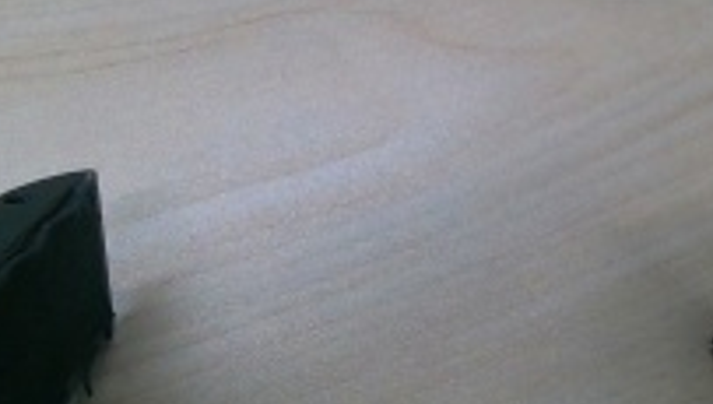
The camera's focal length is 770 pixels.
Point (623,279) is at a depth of 0.106m.
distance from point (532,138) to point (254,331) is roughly 0.050m
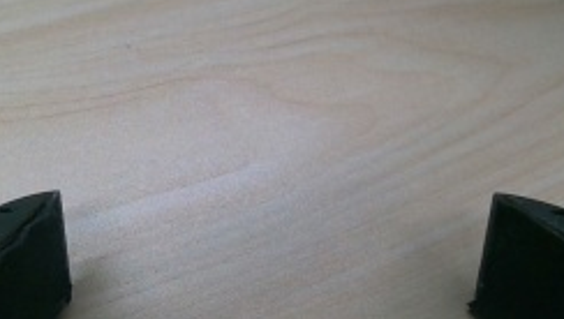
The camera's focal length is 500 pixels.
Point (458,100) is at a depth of 0.131m.
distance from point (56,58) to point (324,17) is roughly 0.073m
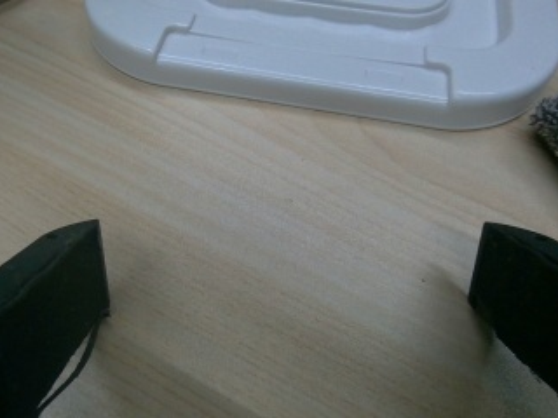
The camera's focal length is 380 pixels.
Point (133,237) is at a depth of 0.103m.
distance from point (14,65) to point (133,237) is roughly 0.086m
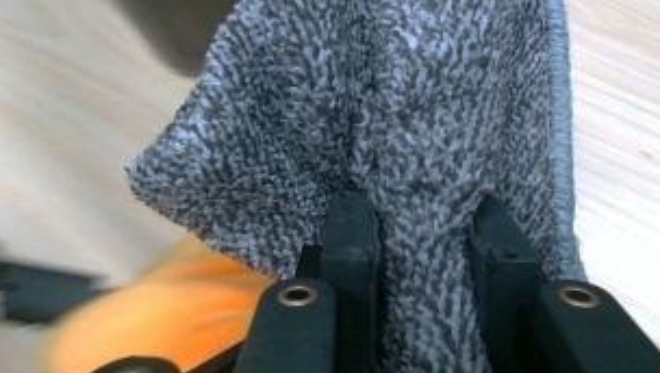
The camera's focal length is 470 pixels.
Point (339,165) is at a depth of 0.102m.
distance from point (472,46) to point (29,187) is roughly 0.244m
